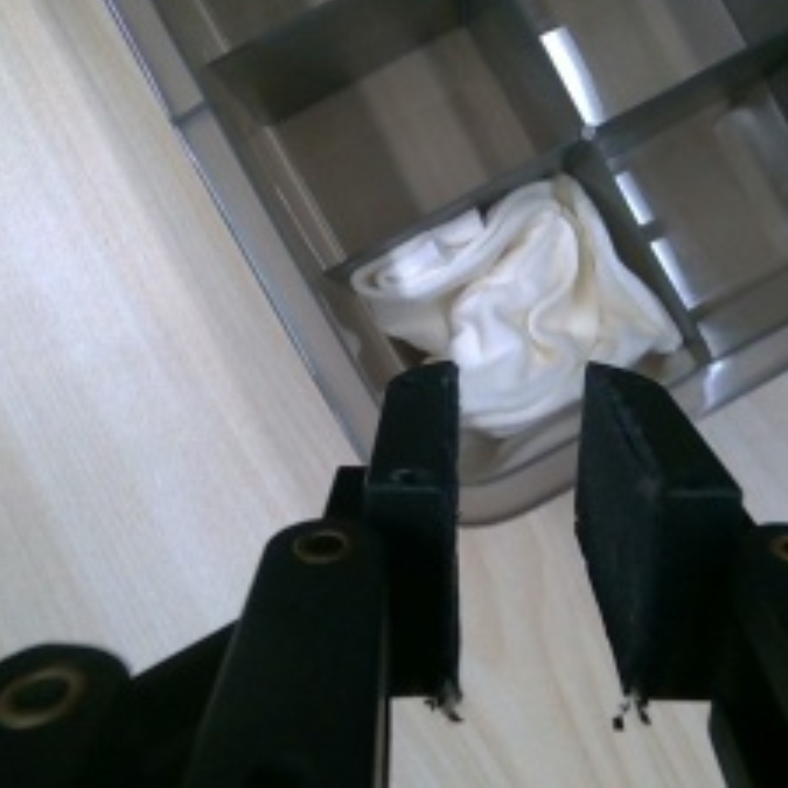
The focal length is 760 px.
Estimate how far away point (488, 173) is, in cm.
23.6
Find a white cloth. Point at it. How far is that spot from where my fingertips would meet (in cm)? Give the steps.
Where the fingertips would meet: pixel (504, 412), depth: about 11.2 cm
White cloth: pixel (509, 292), depth: about 20.1 cm
Ahead = object depth - fingertip depth = 20.1 - 11.2 = 8.9 cm
Right of the fingertips: about 0.8 cm
Down from the fingertips: about -2.6 cm
Distance = sqrt(ahead^2 + right^2 + down^2) = sqrt(8.9^2 + 0.8^2 + (-2.6)^2) = 9.3 cm
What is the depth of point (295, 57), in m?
0.201
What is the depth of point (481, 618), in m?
0.235
